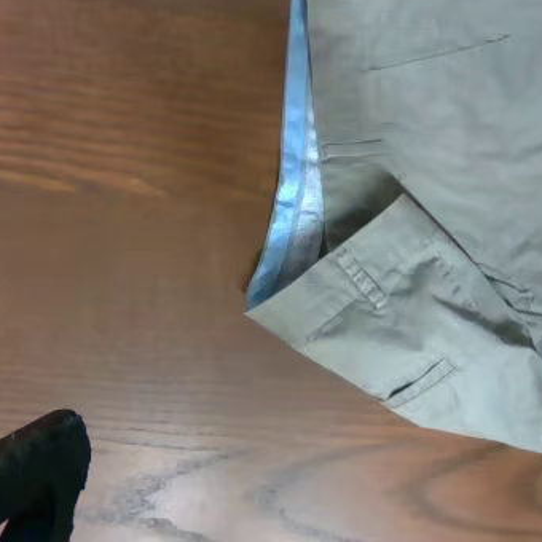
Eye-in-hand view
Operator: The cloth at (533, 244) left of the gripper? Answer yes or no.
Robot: no
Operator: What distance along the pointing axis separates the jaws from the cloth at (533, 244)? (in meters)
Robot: ~0.328 meters
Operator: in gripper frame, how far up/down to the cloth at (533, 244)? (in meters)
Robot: 0.112 meters down
